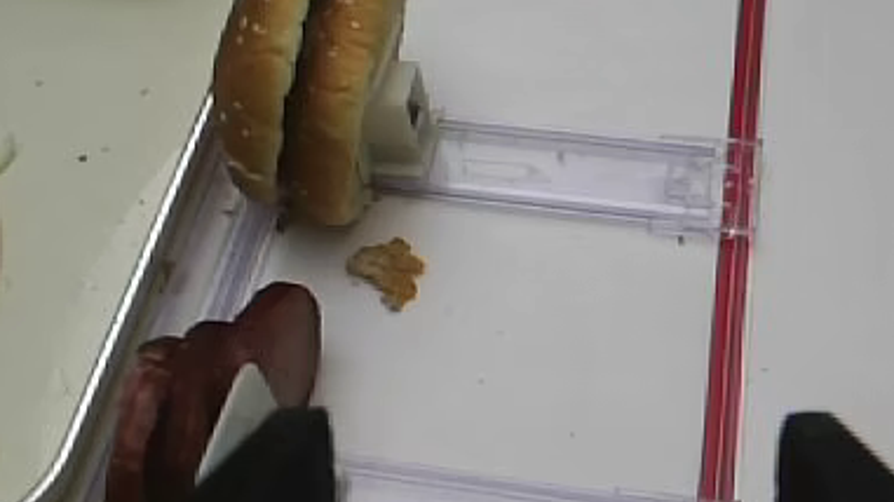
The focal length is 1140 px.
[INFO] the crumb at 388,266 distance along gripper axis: 24.7 centimetres
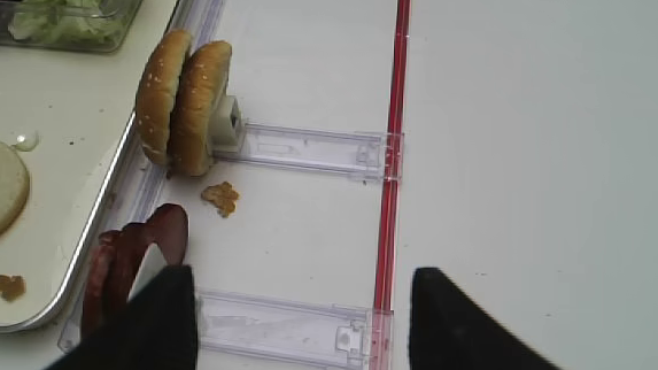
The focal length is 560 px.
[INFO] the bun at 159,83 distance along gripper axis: 21.4 centimetres
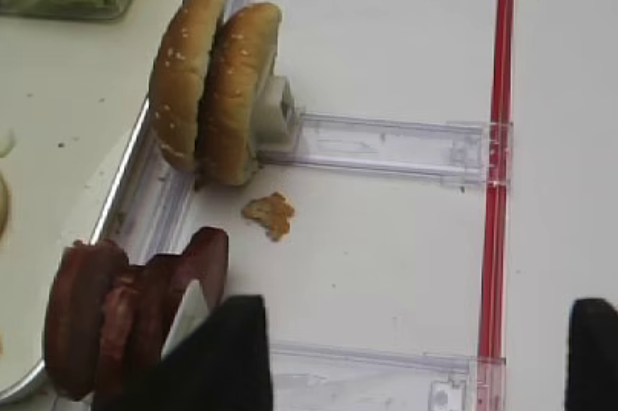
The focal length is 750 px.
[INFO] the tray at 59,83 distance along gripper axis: 31.0 centimetres
